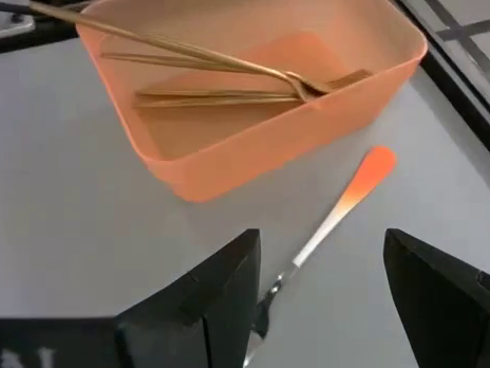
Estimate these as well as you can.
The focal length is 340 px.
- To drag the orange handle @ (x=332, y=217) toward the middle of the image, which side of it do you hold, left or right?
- left
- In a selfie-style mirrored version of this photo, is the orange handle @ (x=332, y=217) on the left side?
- yes
